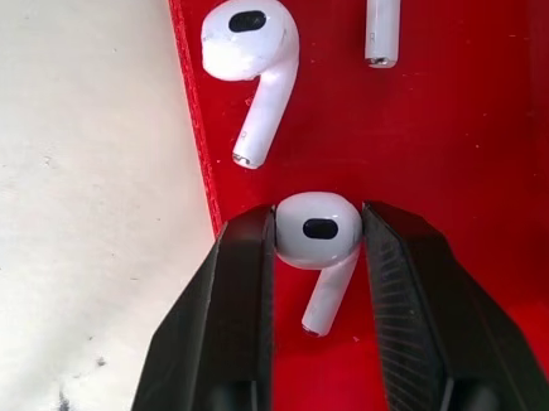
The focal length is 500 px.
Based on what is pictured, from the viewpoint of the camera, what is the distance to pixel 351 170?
11.2cm

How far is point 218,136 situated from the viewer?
0.112m

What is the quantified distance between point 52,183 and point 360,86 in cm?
7.2

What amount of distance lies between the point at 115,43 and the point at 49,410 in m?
0.093

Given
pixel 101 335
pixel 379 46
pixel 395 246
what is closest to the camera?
pixel 395 246

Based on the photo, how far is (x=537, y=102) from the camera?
4.25 inches

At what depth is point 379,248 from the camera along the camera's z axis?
8.8cm

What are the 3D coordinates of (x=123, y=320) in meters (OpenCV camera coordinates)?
(-0.037, 0.028, 0.124)

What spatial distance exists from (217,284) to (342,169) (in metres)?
0.051

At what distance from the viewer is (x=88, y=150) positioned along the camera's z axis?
0.367 feet

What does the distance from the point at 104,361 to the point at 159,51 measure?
78mm

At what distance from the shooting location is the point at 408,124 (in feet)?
0.358

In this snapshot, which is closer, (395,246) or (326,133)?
(395,246)

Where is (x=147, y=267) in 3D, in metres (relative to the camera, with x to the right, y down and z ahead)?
(-0.030, 0.015, 0.120)

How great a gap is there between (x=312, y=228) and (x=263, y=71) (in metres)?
0.031

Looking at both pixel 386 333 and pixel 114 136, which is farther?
pixel 114 136

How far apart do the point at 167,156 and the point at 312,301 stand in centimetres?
4.6

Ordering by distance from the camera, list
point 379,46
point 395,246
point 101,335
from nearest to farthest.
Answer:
1. point 395,246
2. point 379,46
3. point 101,335

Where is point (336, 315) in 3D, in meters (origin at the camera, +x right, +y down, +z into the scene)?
(0.015, 0.026, 0.119)

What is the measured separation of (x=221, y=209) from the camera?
4.62 inches

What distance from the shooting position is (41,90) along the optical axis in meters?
0.108

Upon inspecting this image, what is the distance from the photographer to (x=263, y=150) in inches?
4.04

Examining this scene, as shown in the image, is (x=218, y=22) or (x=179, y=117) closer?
(x=218, y=22)
